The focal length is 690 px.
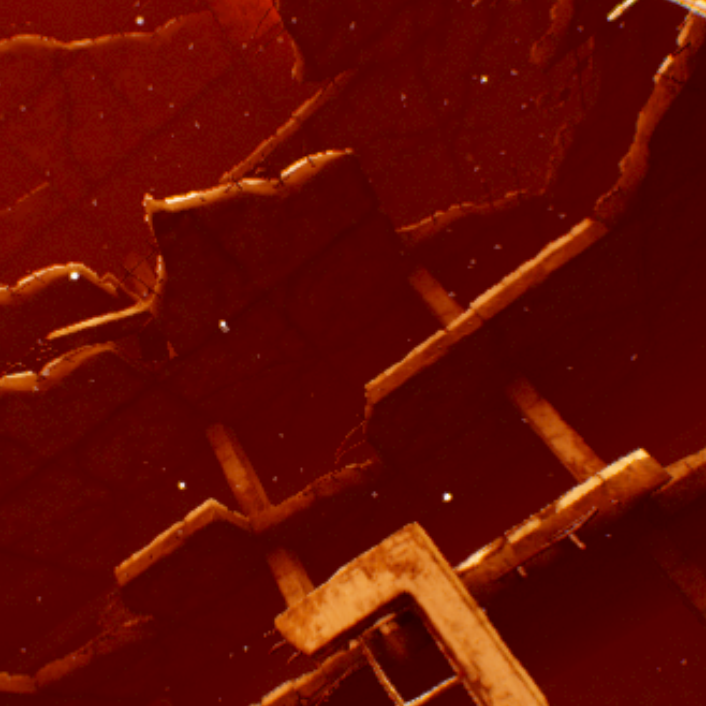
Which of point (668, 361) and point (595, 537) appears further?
point (668, 361)

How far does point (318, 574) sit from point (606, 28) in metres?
10.9

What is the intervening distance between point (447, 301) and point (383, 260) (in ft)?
4.56

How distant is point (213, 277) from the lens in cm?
1106

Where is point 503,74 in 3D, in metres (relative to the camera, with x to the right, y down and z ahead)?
(3.02, -5.85, 15.42)

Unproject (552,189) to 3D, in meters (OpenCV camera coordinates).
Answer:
(3.69, -3.09, 14.06)

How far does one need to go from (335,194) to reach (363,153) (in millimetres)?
4114

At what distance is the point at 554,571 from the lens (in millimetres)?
9671

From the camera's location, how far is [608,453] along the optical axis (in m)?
16.8

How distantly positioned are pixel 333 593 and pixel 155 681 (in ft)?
32.0

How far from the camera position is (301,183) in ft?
35.0

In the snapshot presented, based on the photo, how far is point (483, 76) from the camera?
1518 cm

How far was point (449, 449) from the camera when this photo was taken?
12.6m

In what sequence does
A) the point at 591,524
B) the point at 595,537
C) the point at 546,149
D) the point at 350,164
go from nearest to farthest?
the point at 591,524 < the point at 595,537 < the point at 350,164 < the point at 546,149

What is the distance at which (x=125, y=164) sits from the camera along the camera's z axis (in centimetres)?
1539

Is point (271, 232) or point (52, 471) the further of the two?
point (52, 471)

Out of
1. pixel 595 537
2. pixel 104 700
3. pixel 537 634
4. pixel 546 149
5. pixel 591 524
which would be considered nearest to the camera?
pixel 591 524

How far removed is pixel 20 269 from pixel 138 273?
2828 mm

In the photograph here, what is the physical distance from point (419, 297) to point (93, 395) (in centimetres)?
634

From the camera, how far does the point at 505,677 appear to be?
5566mm

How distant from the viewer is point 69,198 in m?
15.2

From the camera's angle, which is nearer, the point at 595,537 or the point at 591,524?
the point at 591,524

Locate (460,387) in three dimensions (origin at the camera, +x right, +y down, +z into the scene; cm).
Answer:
(162, 57, 1130)
